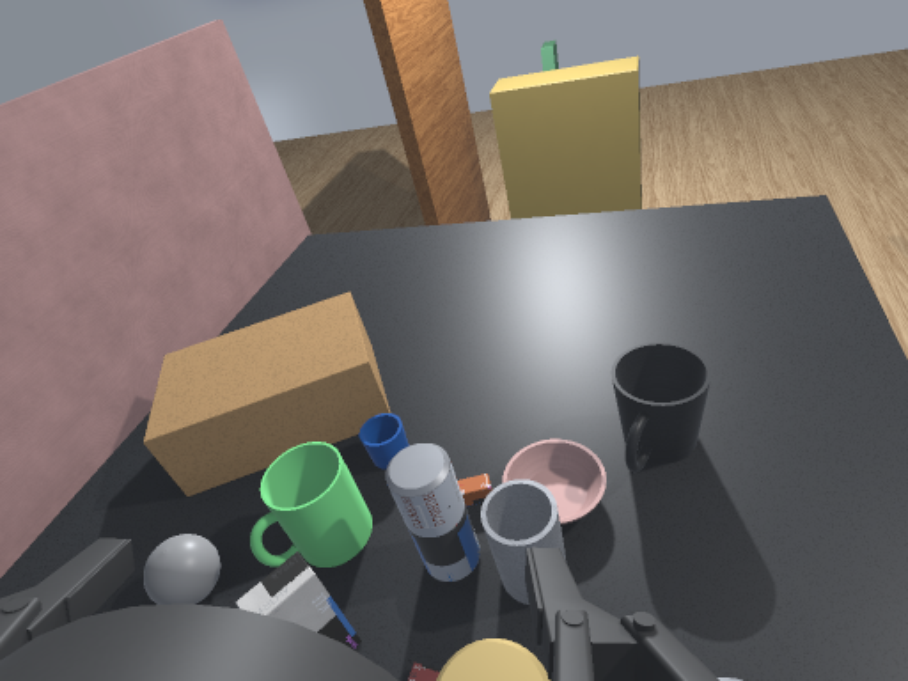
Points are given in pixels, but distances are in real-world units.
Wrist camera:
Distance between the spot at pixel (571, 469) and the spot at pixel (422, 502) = 0.196 m
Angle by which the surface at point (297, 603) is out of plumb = 1 deg
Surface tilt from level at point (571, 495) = 0 deg
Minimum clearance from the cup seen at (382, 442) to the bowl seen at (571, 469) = 0.124 m
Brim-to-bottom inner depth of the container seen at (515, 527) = 0.089 m
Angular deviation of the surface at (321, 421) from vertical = 0 deg
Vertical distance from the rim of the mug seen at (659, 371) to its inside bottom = 0.087 m
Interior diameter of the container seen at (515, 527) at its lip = 0.052 m
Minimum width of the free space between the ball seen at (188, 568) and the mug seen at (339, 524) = 0.052 m
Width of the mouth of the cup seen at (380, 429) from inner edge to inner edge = 0.042 m
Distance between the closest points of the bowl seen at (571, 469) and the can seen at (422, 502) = 0.041 m
